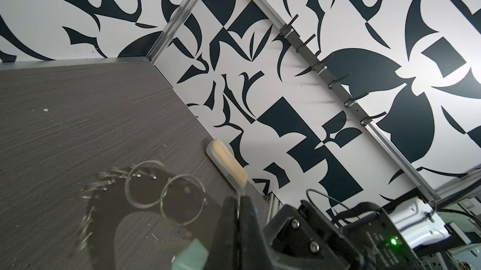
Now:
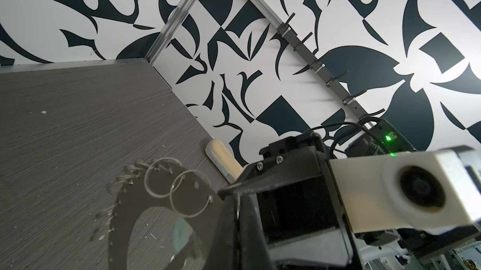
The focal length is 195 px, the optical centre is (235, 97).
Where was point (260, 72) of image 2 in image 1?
[261, 73]
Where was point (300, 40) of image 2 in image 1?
[303, 42]
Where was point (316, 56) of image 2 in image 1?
[319, 58]
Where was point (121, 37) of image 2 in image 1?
[123, 36]
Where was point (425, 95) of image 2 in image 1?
[426, 99]
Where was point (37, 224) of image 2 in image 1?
[39, 223]
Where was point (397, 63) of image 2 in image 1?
[399, 66]
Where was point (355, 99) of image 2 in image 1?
[357, 102]
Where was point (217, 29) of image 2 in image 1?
[219, 29]
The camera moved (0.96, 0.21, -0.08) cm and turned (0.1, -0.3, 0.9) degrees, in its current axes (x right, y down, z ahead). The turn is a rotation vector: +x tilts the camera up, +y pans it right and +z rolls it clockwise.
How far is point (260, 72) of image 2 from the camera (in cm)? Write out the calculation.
Match in image 1: (261, 73)
Lens distortion: small
Corrected for the turn = (261, 73) rotated by (-0.1, 0.3, -0.9) degrees = (262, 73)
Shift in x = 262 − 260 = 2 px, too small to triangulate
Depth ≈ 71.3 cm
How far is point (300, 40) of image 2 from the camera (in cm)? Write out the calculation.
Match in image 1: (303, 42)
Lens distortion: small
Corrected for the turn = (303, 42) rotated by (-0.1, 0.3, -0.9) degrees = (303, 41)
Shift in x = 303 − 300 = 3 px, too small to triangulate
Depth ≈ 62.2 cm
